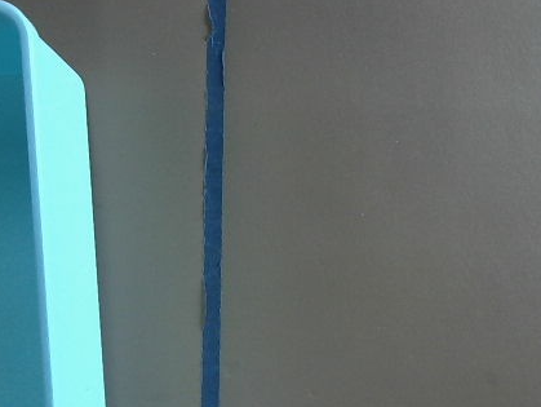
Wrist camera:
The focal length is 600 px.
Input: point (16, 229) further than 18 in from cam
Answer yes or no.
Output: no
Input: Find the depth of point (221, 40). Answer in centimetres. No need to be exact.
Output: 33 cm
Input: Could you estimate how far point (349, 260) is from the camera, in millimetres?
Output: 344 mm
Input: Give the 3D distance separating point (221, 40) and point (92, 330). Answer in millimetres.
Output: 172 mm
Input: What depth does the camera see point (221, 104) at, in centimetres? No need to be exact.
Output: 33 cm
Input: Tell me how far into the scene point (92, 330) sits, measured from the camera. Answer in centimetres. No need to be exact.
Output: 32 cm
